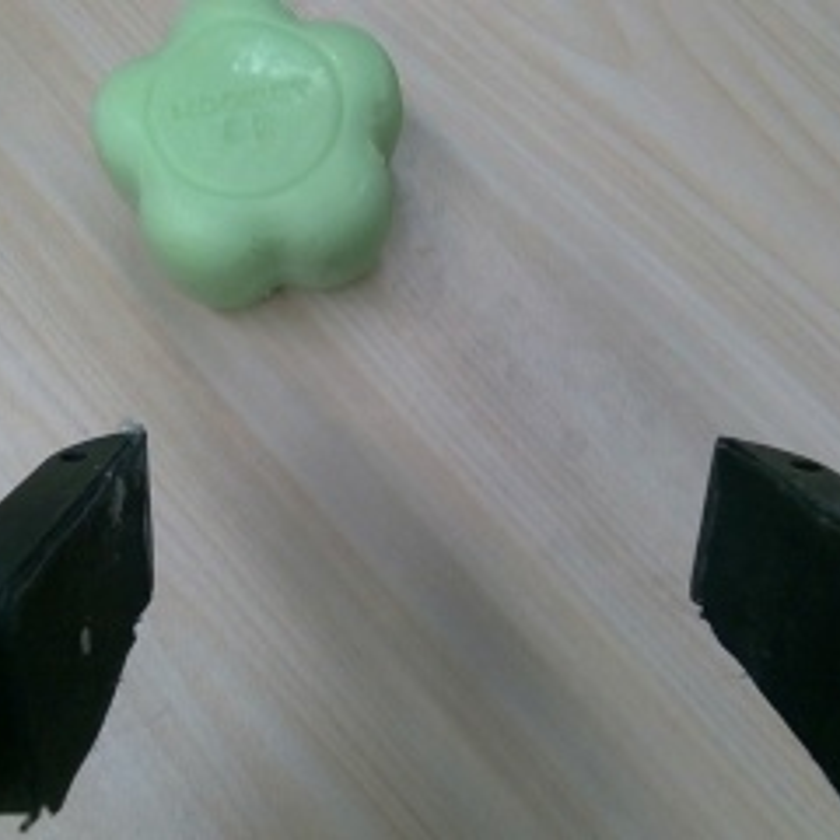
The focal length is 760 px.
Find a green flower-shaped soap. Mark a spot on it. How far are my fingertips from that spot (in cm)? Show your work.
Where the fingertips would meet: at (409, 463), depth ≈ 11.2 cm
Green flower-shaped soap: at (243, 120), depth ≈ 14.8 cm
Ahead = object depth − fingertip depth = 14.8 − 11.2 = 3.6 cm
Right of the fingertips ≈ -2.9 cm
Down from the fingertips ≈ -6.5 cm
Distance = √(ahead² + right² + down²) = √(3.6² + (-2.9)² + (-6.5)²) = 8.0 cm
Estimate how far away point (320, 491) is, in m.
0.170
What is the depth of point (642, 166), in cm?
18.6
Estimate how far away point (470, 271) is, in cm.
18.0
